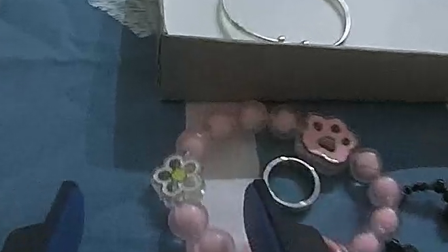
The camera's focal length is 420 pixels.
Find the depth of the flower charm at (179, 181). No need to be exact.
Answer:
0.14 m
